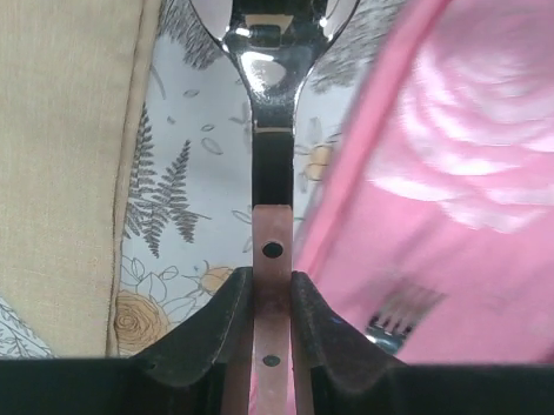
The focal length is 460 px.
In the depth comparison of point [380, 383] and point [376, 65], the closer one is point [380, 383].
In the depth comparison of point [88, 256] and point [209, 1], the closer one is point [209, 1].
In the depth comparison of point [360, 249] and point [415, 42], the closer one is point [415, 42].
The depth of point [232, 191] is 20.8 cm.
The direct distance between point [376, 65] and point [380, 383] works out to 16.1 cm.
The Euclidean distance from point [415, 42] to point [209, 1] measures 9.1 cm.
